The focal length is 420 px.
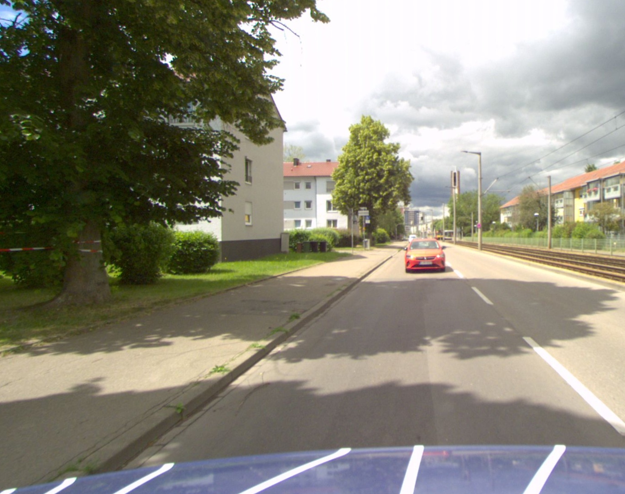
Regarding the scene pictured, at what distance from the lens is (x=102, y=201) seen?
9.07 m

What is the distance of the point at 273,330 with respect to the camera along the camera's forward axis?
7.74 metres

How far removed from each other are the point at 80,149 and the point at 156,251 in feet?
19.4

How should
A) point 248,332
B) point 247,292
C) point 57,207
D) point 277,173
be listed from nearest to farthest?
1. point 248,332
2. point 57,207
3. point 247,292
4. point 277,173

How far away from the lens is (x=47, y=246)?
354 inches

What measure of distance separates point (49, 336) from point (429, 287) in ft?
29.9

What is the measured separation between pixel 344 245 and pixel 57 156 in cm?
3953

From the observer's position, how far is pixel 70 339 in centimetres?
747

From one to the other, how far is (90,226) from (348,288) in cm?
660

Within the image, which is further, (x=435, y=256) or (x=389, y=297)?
(x=435, y=256)

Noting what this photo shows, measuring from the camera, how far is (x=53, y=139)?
29.3ft

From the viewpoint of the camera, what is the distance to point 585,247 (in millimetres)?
33057

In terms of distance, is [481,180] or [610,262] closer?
[610,262]

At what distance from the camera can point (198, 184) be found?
9.21 metres

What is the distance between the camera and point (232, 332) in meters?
7.75

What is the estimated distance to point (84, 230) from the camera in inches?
367

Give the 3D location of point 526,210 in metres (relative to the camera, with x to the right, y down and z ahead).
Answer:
(28.71, -4.87, 50.70)

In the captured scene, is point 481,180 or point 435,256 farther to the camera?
point 481,180

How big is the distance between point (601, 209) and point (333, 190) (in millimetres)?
33128

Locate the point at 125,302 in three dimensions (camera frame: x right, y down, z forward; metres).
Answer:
(-3.87, 1.20, 10.64)

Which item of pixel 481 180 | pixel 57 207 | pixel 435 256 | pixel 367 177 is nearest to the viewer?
pixel 57 207

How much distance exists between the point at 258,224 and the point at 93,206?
1867 centimetres

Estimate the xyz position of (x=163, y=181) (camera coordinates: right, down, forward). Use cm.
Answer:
(-272, -129, 919)
